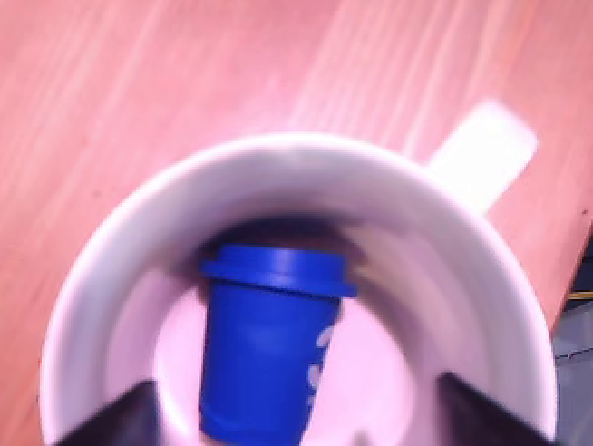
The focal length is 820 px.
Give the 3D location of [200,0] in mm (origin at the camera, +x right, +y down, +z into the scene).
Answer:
(-27, -62, 227)

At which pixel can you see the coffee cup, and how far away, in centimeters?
(100, 305), 13.9 centimeters

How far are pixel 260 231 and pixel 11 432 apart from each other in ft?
0.27

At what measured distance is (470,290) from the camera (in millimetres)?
154

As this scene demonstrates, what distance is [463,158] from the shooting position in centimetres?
22.6

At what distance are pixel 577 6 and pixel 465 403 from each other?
0.508ft

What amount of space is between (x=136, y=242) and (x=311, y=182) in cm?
3.6

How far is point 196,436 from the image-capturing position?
198 mm

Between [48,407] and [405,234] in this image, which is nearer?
[48,407]

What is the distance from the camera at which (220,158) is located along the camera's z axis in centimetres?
13.9

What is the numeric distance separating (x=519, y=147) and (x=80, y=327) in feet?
0.46

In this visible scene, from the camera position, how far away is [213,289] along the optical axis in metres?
0.18

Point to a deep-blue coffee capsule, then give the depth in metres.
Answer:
[265, 345], 0.177 metres

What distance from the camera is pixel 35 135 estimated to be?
0.22 metres

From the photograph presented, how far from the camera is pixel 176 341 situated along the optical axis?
0.657 ft

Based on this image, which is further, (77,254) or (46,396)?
(77,254)

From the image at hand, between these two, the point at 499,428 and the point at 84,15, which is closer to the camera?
the point at 499,428

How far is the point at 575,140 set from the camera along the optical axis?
22.9 cm

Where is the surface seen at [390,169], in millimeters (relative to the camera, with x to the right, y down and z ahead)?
(16, -9, 141)
